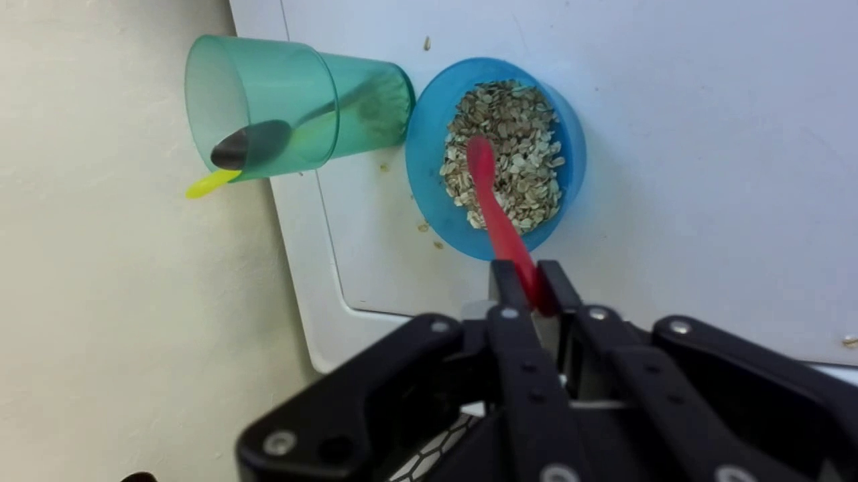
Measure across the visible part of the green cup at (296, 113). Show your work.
True size ≈ 8.0 cm
Opposite edges: (292, 171), (303, 44)
Size in pixels = sqrt((303 - 292)^2 + (171 - 44)^2) = 127 px
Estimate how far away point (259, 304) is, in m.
0.606
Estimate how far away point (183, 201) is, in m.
0.540
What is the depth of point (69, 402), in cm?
46.4
